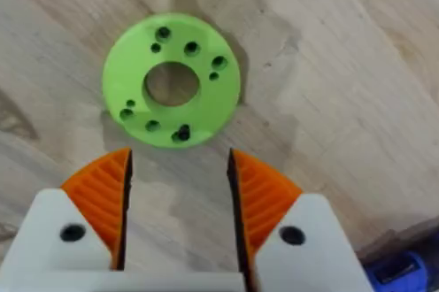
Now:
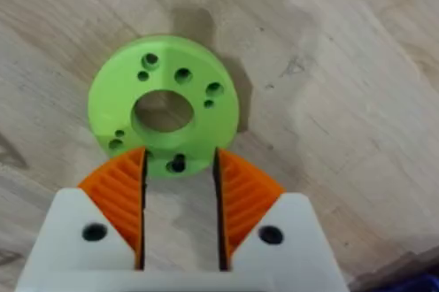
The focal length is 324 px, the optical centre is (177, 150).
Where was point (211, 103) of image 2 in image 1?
[216, 76]
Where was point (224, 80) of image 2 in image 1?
[228, 55]
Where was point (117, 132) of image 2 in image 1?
[128, 102]
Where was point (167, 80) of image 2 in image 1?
[177, 53]
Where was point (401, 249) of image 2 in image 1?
[383, 228]
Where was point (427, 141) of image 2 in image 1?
[406, 121]
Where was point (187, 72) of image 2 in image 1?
[195, 45]
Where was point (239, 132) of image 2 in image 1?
[238, 106]
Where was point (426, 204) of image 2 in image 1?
[405, 183]
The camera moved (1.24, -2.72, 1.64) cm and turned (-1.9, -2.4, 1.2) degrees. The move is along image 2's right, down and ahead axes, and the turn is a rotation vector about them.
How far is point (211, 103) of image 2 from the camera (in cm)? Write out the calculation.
Same point in image 1: (216, 76)
Lens distortion: small
Corrected for the turn = (216, 76) rotated by (1.9, 2.4, -1.2) degrees = (229, 63)
Shift in y = 63 - 103 = -40 px
Pixels from centre = 63 - 150 = -87 px
Depth = (focal length * move down - pixels from centre * move ahead) / shift = (324 * (-2.72) - (-87) * 1.64) / (-40) = (-881.28 - (-142.68)) / (-40) = -738.6 / (-40) = 18.5 cm
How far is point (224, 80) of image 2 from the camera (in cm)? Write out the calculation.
Same point in image 1: (228, 55)
Lens distortion: small
Corrected for the turn = (228, 55) rotated by (1.9, 2.4, -1.2) degrees = (240, 41)
Shift in y = 41 - 80 = -39 px
Pixels from centre = 41 - 150 = -109 px
Depth = (focal length * move down - pixels from centre * move ahead) / shift = (324 * (-2.72) - (-109) * 1.64) / (-39) = (-881.28 - (-178.76)) / (-39) = -702.52 / (-39) = 18.0 cm
